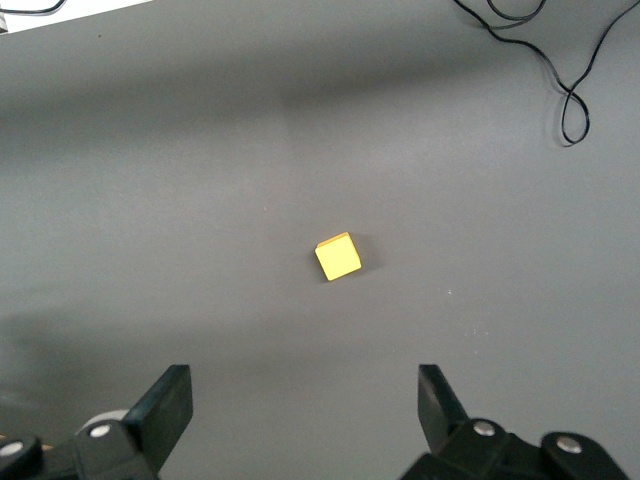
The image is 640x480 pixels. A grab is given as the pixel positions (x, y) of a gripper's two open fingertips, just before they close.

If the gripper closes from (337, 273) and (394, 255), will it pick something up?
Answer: No

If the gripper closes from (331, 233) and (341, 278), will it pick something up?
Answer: Yes

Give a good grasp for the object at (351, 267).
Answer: [[316, 264], [361, 245]]

